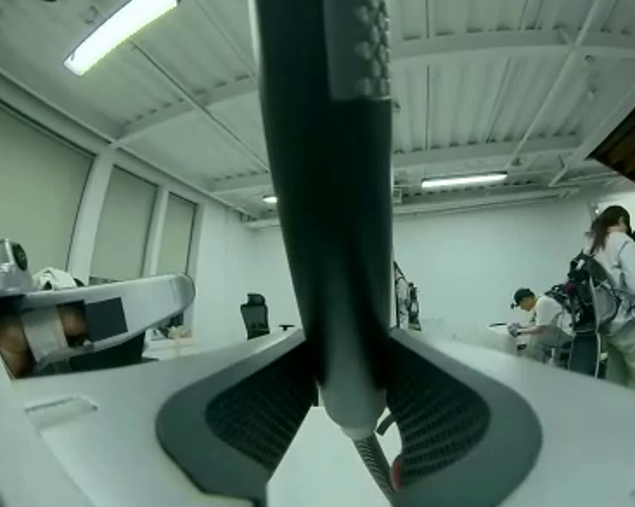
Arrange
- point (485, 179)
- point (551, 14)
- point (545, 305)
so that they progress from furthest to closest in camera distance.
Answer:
point (485, 179) → point (545, 305) → point (551, 14)

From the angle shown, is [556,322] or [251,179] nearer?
[556,322]

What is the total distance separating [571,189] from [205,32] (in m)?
5.160

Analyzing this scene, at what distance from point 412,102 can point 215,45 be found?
1.772 m

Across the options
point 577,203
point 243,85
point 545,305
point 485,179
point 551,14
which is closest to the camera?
point 551,14

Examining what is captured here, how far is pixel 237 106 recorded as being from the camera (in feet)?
7.364

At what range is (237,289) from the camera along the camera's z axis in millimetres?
4725

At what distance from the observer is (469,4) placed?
101.7cm

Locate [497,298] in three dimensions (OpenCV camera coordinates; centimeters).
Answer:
(278.6, 80.8, 358.6)

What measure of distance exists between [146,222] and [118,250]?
0.546 metres

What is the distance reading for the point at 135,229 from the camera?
3.196 meters

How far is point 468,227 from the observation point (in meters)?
3.847

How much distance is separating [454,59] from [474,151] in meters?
1.642

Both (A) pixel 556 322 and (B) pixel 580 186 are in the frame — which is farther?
(B) pixel 580 186

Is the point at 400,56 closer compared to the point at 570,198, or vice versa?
the point at 400,56

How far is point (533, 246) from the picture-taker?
3416mm

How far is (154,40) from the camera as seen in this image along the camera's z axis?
144.1 cm

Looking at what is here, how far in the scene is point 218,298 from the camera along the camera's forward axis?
14.302 ft

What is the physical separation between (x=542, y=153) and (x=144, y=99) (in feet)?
14.681

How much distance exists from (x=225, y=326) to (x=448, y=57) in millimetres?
4674

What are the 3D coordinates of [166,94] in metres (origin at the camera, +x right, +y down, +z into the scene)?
(-1.467, -1.415, 2.045)

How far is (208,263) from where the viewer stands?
13.834 feet

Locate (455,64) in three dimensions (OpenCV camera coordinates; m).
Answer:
(1.075, -1.475, 1.549)
